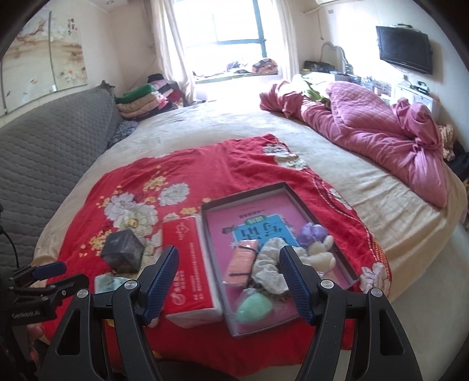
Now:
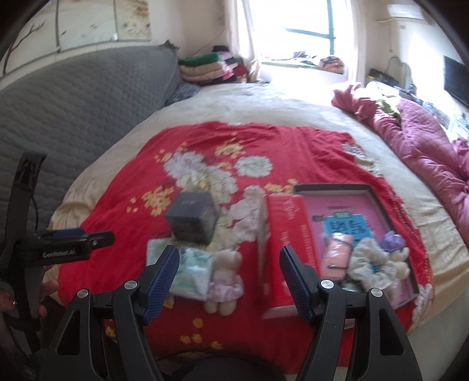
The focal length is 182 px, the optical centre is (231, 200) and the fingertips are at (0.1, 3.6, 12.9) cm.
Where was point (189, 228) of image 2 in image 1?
[118, 262]
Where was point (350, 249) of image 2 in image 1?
[255, 254]
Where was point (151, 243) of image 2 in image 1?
[97, 279]
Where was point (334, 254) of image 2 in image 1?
[235, 262]
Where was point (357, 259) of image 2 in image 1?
[259, 263]
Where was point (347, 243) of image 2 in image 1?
[251, 248]
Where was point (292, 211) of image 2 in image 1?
[182, 233]
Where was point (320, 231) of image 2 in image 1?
[231, 241]
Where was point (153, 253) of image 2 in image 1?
[99, 287]
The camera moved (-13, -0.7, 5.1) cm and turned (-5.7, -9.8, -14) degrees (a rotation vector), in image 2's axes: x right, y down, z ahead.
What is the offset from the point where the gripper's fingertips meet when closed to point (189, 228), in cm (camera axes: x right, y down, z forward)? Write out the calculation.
Same point in image 1: (118, 262)
Lens distortion: too large to triangulate
Depth by eye: about 32.3 cm
Right of the camera = (x - centre x) * depth / focal length = (189 - 231) * 32.3 / 182 = -7.5 cm
Down from the camera = (y - centre y) * depth / focal length = (228 - 200) * 32.3 / 182 = 5.0 cm
Offset = (right, down, depth) - fingertips = (-7.5, 5.0, 32.3) - (0.1, 3.6, 12.9) = (-7.6, 1.4, 19.4) cm
Between the fingers? no
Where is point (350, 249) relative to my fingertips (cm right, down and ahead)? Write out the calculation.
Same point in image 1: (255, 254)
Lens distortion: too large to triangulate
Depth by eye: about 25.3 cm
Right of the camera: about 20.5 cm
Down from the camera: about 8.4 cm
Offset = (right, down, depth) - fingertips = (20.5, 8.4, 25.3) - (0.1, 3.6, 12.9) = (20.4, 4.8, 12.4) cm
Between the fingers? no
